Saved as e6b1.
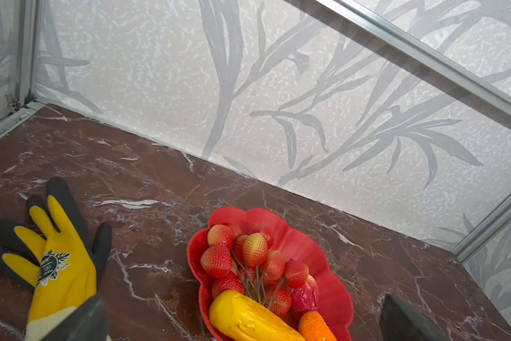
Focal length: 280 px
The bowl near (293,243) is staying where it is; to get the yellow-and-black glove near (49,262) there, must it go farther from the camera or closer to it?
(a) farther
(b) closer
(a)
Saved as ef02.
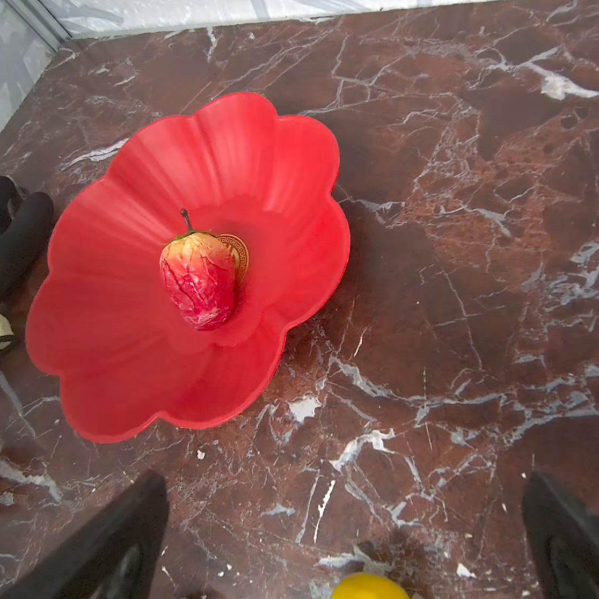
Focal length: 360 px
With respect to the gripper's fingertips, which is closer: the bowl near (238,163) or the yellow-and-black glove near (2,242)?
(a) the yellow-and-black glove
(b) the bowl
(b)
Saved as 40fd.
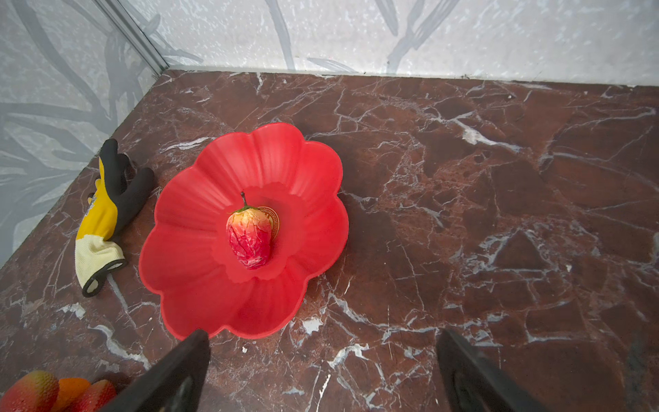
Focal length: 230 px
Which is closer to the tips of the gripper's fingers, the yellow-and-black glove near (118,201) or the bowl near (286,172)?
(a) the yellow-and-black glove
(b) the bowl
(b)
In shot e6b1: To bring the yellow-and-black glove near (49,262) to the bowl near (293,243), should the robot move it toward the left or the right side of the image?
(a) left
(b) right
(b)
